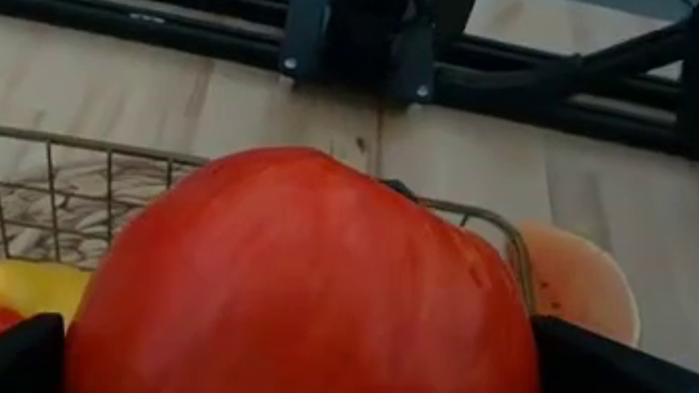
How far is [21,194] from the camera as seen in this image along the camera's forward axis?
404 mm

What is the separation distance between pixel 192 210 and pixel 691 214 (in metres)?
0.568

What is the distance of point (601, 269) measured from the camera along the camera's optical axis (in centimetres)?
45.7

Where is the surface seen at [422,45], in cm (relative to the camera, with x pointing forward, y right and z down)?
(56.4, 5.7, -12.4)

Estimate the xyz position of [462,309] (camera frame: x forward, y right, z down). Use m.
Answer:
(0.089, 0.015, 0.015)

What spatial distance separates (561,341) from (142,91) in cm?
44.8

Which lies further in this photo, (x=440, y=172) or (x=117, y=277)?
(x=440, y=172)

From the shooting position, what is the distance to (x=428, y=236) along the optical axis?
0.306 ft

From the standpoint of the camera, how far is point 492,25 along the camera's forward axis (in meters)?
0.650

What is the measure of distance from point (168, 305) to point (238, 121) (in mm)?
432

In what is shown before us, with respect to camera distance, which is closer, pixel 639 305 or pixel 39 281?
pixel 39 281

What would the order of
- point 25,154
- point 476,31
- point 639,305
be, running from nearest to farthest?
point 25,154, point 639,305, point 476,31

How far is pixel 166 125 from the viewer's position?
0.479 m

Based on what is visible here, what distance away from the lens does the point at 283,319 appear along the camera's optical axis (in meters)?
0.079

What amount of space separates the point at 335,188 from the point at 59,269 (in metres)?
0.261

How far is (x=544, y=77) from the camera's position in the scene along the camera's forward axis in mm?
551

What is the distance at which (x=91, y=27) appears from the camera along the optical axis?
1.680 feet

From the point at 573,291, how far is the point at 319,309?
405 mm

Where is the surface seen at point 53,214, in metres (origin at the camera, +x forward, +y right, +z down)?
(0.393, -0.188, 0.011)

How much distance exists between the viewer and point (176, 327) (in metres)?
0.078

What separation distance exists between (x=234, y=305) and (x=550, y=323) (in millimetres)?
54

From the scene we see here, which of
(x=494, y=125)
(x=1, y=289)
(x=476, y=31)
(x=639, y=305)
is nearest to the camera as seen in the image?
(x=1, y=289)

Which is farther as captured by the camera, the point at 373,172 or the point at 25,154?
the point at 373,172
